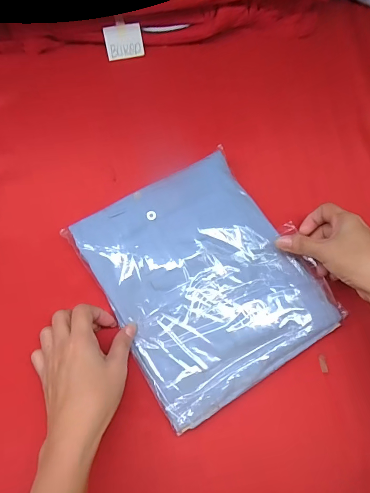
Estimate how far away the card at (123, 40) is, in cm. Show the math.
Opposite edges: (105, 45), (142, 38)
Actual size ≈ 5.6 cm
Size in pixels = √((142 − 105)² + (45 − 38)²) = 38 px
Focal length ≈ 340 px
Depth = focal length × actual size ÷ size in pixels = 340 × 5.6 ÷ 38 = 50.1 cm
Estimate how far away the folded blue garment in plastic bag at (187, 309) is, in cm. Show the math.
Opposite edges: (148, 185), (261, 380)
Actual size ≈ 24.9 cm
Size in pixels = √((261 − 148)² + (380 − 185)²) = 225 px
Depth = focal length × actual size ÷ size in pixels = 340 × 24.9 ÷ 225 = 37.6 cm
